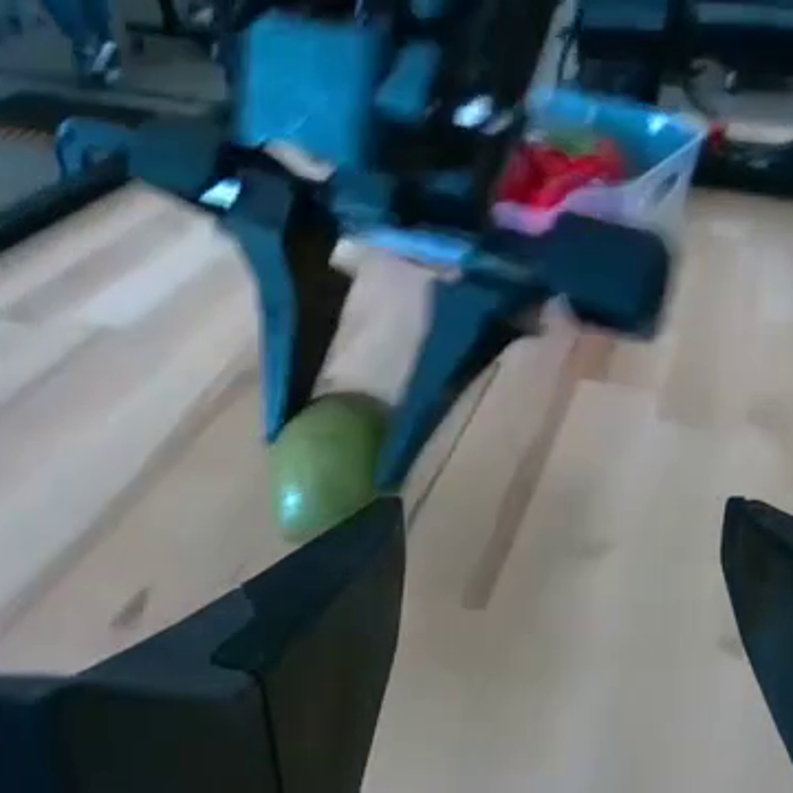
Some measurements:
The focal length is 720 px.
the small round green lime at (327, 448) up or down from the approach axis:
down
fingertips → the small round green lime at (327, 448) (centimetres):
14.7
